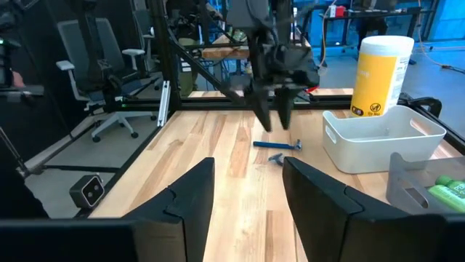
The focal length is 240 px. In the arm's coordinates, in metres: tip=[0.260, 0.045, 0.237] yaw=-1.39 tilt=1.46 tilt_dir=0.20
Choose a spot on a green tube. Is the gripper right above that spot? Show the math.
Green tube: at (443, 193)
Spot straight below the gripper: below the image
Offset right in the image ~ 0.298 m
Offset up in the image ~ 0.198 m
Image right, in the arm's axes = (cos(yaw), sin(yaw)) = (cos(-1.39), sin(-1.39)) = (0.180, -0.984)
Image up, in the arm's axes = (-sin(yaw), cos(yaw)) = (0.984, 0.180)
Move = offset right * image right + offset up * image up = 0.298 * (0.180, -0.984) + 0.198 * (0.984, 0.180) = (0.248, -0.258) m
Goal = tip + move = (0.260, 0.045) + (0.248, -0.258) = (0.508, -0.213) m
Length of the move = sqrt(0.248**2 + (-0.258)**2) = 0.358 m
Lined up (within 0.02 m)? 0.358 >= 0.02, so no
